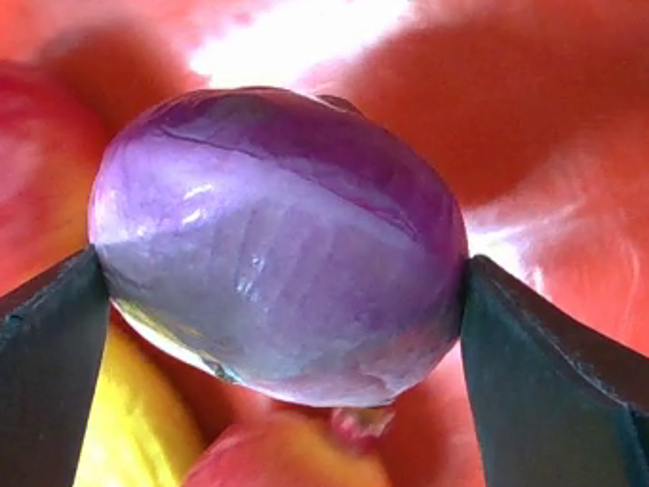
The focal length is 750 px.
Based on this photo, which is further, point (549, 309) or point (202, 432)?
point (202, 432)

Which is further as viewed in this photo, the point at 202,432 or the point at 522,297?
the point at 202,432

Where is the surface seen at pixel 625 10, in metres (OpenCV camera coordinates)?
(0.071, -0.055, 0.174)

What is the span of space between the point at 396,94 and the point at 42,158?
3.87 inches

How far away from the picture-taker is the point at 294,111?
0.129 meters

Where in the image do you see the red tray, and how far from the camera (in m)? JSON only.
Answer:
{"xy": [598, 10], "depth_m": 0.176}

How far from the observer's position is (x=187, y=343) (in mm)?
137

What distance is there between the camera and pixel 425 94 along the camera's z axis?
0.200m

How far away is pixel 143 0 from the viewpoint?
0.223m

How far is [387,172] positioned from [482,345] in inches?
1.31

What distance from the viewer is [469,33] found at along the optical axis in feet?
0.623

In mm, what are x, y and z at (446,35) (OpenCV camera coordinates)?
(32, -54, 192)

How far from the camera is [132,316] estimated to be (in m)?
0.144

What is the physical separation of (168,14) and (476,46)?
0.310ft

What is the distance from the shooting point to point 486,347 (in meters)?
0.126

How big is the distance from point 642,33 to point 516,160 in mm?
44

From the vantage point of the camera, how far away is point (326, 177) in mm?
123

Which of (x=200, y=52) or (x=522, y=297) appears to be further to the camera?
(x=200, y=52)
